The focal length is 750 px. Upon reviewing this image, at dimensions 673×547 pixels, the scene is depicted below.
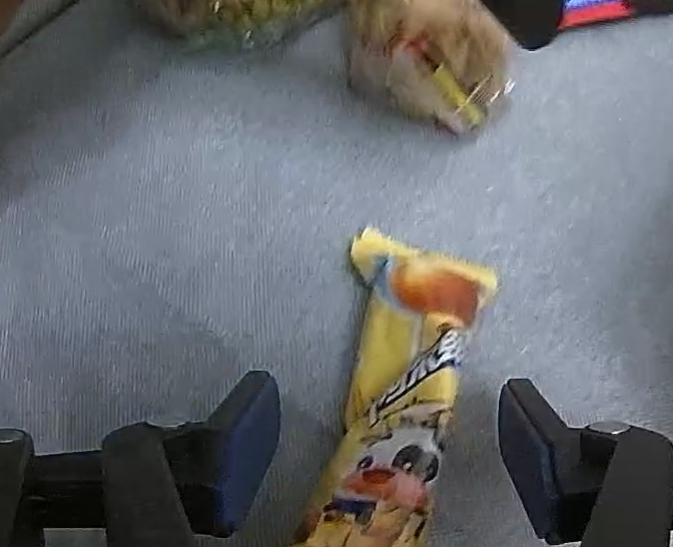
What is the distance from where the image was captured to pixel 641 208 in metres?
0.232

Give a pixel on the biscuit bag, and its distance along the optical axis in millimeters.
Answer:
[428,27], 208 millimeters

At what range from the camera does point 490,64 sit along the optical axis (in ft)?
0.718

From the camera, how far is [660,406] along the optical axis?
0.630 feet

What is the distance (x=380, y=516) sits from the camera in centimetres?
15.4

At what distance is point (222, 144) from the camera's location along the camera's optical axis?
243 millimetres

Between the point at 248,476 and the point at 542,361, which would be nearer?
the point at 248,476

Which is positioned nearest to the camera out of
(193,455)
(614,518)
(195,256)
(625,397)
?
(614,518)

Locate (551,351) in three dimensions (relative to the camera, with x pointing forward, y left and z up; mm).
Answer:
(202, -59, -22)

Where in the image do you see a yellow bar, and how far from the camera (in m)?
[398, 448], 0.165 m

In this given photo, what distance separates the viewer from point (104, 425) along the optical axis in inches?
7.42

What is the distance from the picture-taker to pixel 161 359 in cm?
19.9

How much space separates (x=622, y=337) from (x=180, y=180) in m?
0.143

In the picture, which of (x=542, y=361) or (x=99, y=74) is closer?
(x=542, y=361)

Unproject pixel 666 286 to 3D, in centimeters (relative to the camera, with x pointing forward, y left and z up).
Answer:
(21.6, -10.1, -0.5)

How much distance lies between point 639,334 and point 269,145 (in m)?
0.130

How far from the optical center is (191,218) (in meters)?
0.225

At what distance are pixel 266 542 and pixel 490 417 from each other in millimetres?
66
